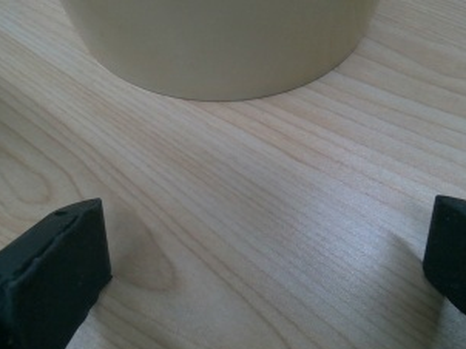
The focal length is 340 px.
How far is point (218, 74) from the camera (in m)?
0.113
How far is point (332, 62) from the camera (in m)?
0.128
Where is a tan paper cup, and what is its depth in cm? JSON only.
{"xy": [198, 50], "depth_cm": 10.4}
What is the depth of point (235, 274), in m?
0.096
